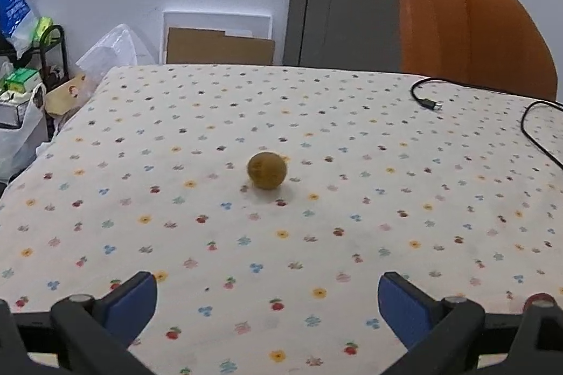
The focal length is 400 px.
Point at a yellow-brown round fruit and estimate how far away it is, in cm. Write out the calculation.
Pixel: (266, 169)
Opposite edges: (253, 156), (281, 184)
Size in pixels = sqrt((281 - 253)^2 + (184 - 156)^2) = 40 px
Real size ≈ 2.8 cm
Distance from the camera = focal length * real size / size in pixels = 400 * 2.8 / 40 = 28.0 cm
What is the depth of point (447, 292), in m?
0.219
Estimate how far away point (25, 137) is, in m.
1.342
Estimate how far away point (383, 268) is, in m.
0.234
